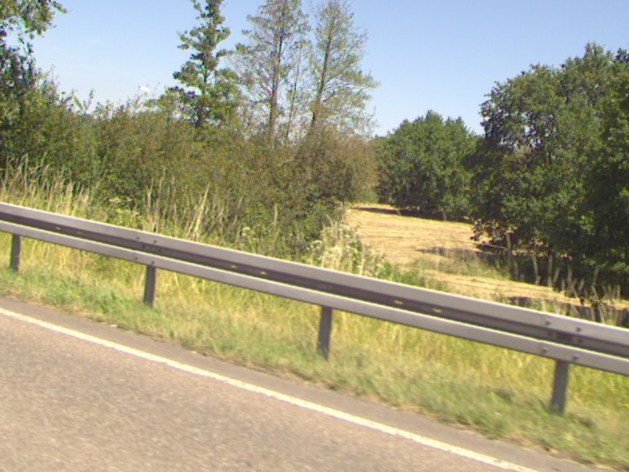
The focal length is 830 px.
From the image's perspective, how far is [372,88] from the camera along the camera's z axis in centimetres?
5738

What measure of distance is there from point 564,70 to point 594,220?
92.7 feet

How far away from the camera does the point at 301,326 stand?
9105 millimetres

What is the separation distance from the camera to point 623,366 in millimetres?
5660

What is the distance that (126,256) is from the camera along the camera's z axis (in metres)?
8.11

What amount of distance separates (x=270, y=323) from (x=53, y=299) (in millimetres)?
2365

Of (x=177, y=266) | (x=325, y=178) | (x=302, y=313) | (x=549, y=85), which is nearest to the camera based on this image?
(x=177, y=266)

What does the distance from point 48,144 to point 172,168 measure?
3765 mm

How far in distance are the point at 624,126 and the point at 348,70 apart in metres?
32.8

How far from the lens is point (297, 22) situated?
191ft

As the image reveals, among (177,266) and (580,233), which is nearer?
(177,266)

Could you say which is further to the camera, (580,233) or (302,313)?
(580,233)

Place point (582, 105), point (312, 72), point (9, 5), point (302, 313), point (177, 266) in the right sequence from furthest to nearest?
point (312, 72)
point (582, 105)
point (9, 5)
point (302, 313)
point (177, 266)

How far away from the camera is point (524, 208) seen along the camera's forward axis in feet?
180

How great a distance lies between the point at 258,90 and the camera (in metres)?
56.1

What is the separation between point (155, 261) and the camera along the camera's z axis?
789cm

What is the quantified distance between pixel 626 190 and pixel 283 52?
113ft

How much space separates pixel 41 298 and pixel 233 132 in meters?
23.9

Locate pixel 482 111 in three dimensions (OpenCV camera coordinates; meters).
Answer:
(12.12, -8.67, 58.97)

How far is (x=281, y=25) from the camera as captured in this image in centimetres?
5929

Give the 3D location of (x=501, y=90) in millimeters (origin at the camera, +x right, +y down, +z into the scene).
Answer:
(13115, -9796, 57421)

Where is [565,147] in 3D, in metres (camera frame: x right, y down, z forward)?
(15.22, -5.18, 49.65)

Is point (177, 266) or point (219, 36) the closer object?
point (177, 266)
